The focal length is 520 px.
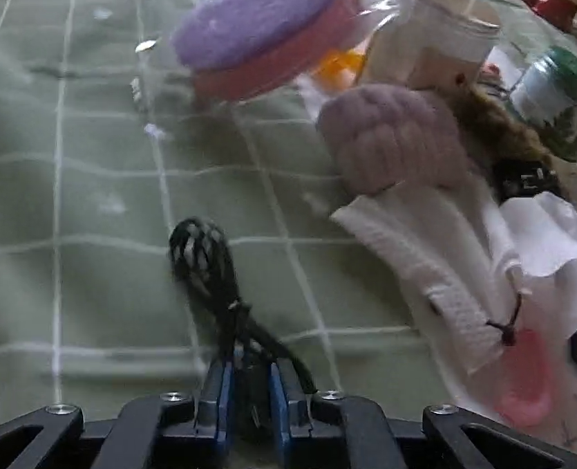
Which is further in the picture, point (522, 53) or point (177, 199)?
point (522, 53)

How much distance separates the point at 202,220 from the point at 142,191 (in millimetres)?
30

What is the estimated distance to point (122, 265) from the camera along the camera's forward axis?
0.621 ft

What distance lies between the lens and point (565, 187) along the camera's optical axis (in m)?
0.358

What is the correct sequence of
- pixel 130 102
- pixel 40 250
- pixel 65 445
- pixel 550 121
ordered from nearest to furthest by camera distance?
1. pixel 65 445
2. pixel 40 250
3. pixel 130 102
4. pixel 550 121

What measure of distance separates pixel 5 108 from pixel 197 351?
15.7 centimetres

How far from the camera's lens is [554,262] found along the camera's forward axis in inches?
8.28

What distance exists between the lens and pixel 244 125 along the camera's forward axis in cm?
27.6

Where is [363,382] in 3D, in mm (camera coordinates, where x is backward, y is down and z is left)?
(-187, 55, -29)

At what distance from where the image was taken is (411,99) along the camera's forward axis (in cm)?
25.6

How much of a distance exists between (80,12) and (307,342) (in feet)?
0.910

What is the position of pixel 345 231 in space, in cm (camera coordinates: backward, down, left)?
(-24.2, -0.2, -2.7)

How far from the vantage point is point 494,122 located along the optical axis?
12.81 inches

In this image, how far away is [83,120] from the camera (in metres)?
0.239

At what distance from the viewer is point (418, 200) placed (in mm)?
245

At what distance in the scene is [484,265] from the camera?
21.6cm

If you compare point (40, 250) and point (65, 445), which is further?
point (40, 250)

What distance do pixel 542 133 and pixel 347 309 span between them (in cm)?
25.4

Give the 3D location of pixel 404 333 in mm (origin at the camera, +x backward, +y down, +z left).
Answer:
(-210, 41, -49)

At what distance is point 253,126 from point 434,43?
11.4 cm

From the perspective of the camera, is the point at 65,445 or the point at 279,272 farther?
the point at 279,272

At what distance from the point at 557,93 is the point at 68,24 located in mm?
352

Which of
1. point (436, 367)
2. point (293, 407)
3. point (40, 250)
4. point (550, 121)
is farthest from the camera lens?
point (550, 121)
